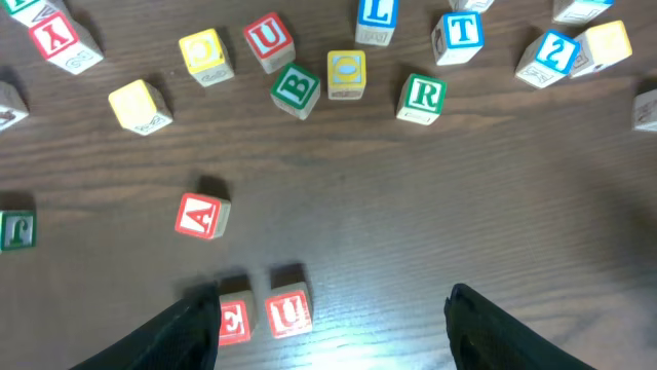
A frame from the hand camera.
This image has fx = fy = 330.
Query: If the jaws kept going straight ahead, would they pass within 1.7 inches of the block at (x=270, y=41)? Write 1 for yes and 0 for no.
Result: 0
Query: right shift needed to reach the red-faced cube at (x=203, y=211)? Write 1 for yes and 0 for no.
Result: 0
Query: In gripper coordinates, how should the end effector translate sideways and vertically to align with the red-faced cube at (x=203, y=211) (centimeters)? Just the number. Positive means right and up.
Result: [-9.7, -5.7]
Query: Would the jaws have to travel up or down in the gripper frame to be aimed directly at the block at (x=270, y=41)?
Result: up
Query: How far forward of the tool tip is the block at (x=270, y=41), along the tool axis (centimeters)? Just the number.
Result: 21.4
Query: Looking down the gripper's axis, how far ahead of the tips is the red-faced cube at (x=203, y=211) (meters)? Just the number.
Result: 0.148
